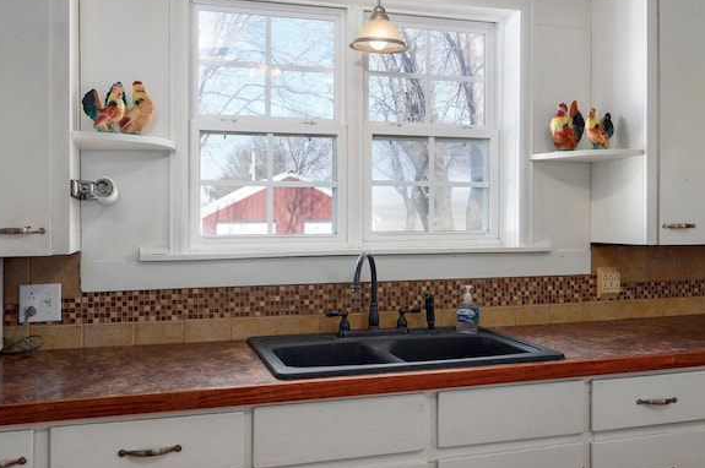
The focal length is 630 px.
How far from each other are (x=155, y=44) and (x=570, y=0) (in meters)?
1.66

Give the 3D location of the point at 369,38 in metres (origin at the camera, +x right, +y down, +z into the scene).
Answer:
(0.06, -0.65, 2.10)

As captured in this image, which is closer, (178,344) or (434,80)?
(178,344)

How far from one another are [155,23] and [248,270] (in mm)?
909

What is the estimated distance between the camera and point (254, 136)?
2.37m

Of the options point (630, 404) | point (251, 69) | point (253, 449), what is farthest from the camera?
point (251, 69)

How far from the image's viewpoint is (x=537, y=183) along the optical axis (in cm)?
256

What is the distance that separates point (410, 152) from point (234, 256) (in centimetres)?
82

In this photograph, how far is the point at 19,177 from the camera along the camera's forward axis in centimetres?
182

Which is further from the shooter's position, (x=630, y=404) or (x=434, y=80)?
(x=434, y=80)

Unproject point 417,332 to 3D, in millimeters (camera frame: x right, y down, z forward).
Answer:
(239, 363, 2334)

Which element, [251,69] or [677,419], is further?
[251,69]

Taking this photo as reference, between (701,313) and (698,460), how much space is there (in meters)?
0.96

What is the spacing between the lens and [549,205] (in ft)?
8.44

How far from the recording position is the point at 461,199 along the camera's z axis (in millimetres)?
2621

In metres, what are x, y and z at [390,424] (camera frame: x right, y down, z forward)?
(0.10, 0.52, 1.73)

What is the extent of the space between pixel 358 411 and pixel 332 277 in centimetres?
72

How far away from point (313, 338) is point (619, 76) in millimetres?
1566

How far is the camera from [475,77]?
2.62m

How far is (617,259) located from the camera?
2.68 metres

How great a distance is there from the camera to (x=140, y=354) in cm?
201

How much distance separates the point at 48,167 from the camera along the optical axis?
6.05 ft

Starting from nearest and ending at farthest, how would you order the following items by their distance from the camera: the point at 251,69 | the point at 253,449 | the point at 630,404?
1. the point at 253,449
2. the point at 630,404
3. the point at 251,69
